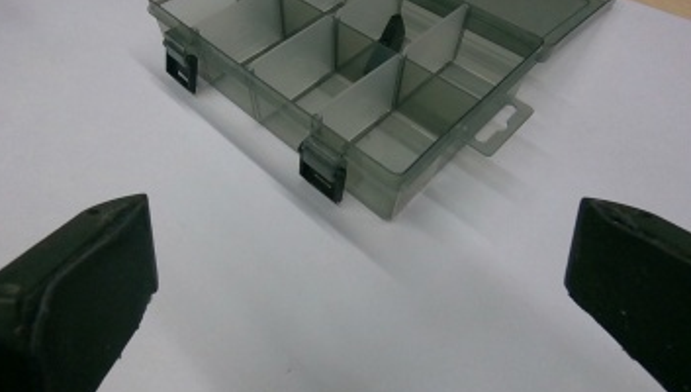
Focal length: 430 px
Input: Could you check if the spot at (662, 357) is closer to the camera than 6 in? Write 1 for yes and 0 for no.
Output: 1
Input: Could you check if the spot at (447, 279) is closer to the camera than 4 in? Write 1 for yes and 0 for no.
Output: 0
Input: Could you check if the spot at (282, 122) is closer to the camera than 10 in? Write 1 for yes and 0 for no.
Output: 1
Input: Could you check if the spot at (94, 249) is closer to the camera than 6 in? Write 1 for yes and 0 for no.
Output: 1
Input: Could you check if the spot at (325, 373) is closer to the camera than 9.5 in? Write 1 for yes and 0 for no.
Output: 1
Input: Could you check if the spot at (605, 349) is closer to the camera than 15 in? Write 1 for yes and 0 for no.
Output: 1
